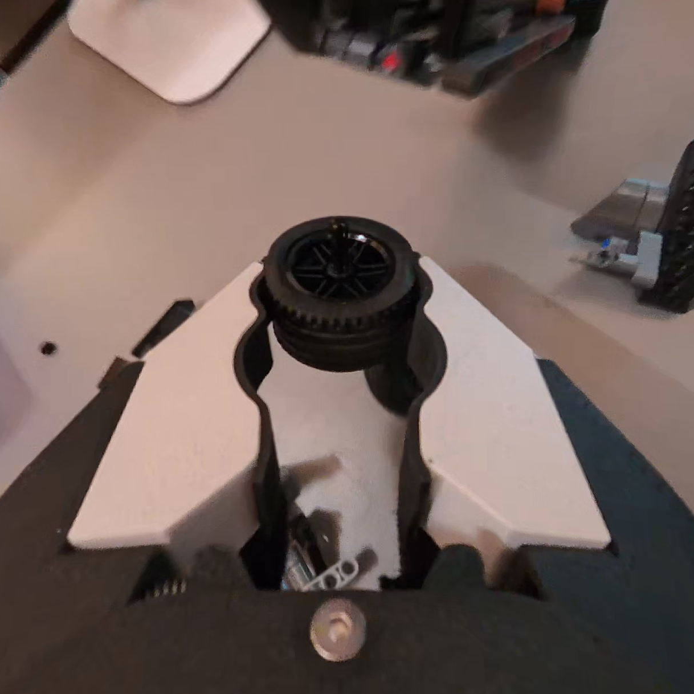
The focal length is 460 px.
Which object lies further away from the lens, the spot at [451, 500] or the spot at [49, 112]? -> The spot at [49, 112] is further.
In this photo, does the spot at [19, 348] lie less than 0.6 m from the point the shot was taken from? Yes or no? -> Yes
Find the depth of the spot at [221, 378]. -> About 0.088 m.
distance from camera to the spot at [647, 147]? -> Close to 0.195 m.
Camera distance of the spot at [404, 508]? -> 0.188 m, roughly.
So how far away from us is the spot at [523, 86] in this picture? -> Estimated at 0.215 m.
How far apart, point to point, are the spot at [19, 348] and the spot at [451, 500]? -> Straight line: 0.284 m.
